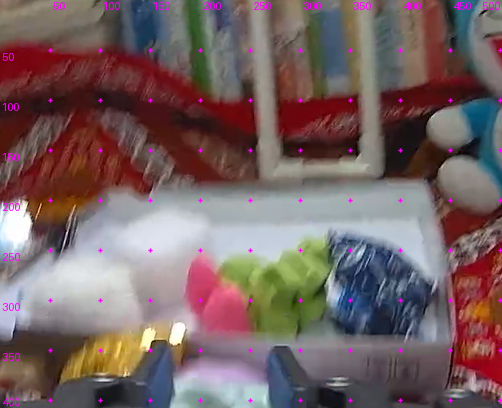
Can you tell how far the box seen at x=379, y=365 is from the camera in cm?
25.6cm.

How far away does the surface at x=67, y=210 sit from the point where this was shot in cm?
55.8cm.

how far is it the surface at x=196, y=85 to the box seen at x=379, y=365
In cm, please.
42.0cm.

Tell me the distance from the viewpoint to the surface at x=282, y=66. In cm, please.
58.4cm.

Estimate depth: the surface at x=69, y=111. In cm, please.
59.7cm.

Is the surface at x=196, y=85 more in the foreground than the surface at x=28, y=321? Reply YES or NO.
NO.

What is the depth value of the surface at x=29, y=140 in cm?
61.6cm.

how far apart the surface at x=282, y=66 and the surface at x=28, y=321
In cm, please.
39.2cm.

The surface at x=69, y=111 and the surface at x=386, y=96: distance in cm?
35.3cm.

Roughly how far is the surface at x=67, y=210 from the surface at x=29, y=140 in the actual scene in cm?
12.6cm.

